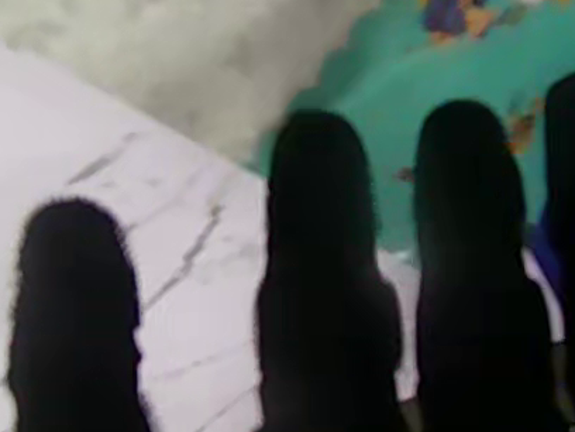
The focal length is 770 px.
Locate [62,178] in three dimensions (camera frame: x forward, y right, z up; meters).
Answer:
(0.195, -0.052, 0.009)

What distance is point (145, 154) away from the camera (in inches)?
7.79

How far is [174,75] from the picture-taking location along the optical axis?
0.595 ft

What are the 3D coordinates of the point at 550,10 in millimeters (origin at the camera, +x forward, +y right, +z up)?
(202, 72, 56)

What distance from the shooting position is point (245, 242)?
240 millimetres

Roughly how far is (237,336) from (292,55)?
127mm

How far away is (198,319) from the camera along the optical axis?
0.265 metres

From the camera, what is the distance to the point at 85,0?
0.160 m

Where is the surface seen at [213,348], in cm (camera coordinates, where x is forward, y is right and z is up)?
(28.2, -2.5, -4.7)

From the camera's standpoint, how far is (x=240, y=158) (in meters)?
0.209

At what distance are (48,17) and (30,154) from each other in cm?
3.8

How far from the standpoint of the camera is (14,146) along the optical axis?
183 mm

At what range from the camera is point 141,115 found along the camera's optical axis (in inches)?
7.39

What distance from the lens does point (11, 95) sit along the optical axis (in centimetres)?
17.2
